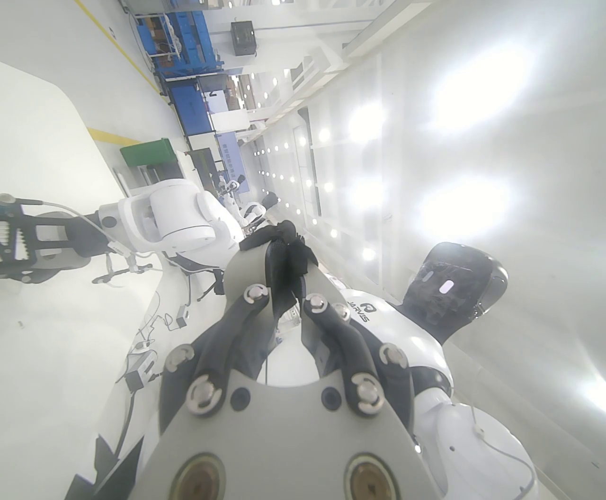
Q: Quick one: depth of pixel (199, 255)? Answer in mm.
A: Pixel (199, 255) has a depth from the camera of 376mm.
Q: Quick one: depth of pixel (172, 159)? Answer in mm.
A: Pixel (172, 159) has a depth from the camera of 2186mm.
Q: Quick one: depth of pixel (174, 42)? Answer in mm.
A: Pixel (174, 42) has a depth from the camera of 4273mm.
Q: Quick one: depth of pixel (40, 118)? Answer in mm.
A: Pixel (40, 118) has a depth from the camera of 454mm.
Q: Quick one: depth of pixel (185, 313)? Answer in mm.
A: Pixel (185, 313) has a depth from the camera of 2454mm.
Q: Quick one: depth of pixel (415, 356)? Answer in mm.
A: Pixel (415, 356) has a depth from the camera of 420mm.
